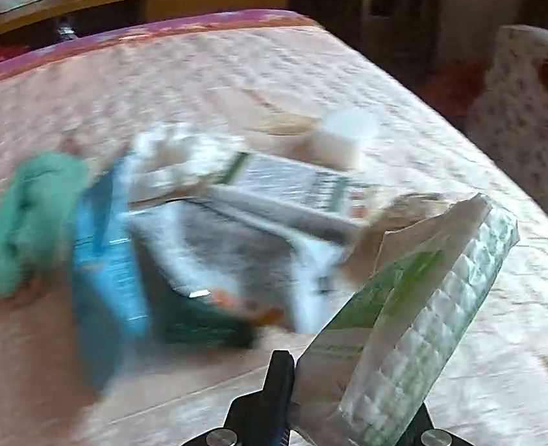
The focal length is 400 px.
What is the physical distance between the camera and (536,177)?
80.9 centimetres

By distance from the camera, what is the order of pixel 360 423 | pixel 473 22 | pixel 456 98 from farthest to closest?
pixel 473 22
pixel 456 98
pixel 360 423

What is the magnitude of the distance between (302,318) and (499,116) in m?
0.960

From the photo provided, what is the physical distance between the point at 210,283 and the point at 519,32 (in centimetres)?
96.7

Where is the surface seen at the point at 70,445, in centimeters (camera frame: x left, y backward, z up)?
(10.8, -16.2, -10.7)

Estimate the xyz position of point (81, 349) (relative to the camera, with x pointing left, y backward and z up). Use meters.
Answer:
(0.101, -0.181, -0.061)

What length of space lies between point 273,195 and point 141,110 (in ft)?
0.705

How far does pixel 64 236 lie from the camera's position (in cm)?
24.8

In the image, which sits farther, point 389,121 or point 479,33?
point 479,33

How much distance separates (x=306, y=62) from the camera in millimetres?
499

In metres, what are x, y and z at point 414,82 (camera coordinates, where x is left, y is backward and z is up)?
(-0.544, -1.471, 0.576)

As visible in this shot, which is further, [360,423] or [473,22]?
[473,22]

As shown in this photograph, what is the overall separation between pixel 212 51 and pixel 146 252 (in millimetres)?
395

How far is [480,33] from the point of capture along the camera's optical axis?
1.376 m

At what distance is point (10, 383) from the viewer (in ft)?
0.595

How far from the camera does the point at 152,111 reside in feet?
1.268

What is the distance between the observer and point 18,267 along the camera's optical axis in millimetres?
212

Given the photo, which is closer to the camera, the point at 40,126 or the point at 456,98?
the point at 40,126

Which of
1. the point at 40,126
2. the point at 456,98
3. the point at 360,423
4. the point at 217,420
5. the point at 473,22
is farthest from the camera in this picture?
the point at 473,22

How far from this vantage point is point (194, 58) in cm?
49.1

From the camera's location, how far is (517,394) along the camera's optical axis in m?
0.188

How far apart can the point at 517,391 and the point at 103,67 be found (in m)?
0.563

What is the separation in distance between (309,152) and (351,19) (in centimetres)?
118.5
